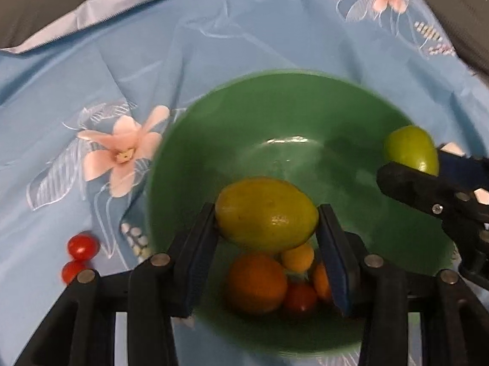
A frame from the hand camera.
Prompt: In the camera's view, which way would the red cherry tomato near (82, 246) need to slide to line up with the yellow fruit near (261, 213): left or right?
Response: right

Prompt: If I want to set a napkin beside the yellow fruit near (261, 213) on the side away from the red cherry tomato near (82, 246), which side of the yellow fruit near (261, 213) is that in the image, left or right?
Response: right

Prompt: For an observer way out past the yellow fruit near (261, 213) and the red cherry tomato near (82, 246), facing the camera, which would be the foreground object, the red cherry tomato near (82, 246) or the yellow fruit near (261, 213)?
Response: the red cherry tomato

